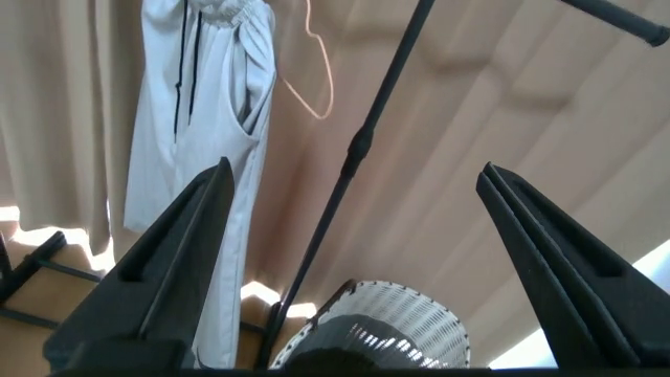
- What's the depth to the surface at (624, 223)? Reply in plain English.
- 864 millimeters.
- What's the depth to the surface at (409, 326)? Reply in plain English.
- 927 millimeters.
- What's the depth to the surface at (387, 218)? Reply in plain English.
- 984 millimeters.
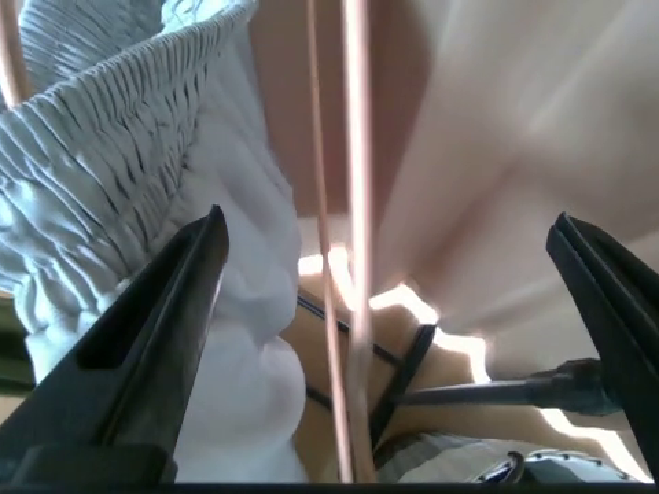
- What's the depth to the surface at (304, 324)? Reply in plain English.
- 1028 millimeters.
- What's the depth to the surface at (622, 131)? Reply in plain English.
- 348 millimeters.
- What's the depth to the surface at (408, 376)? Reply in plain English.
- 1035 millimeters.
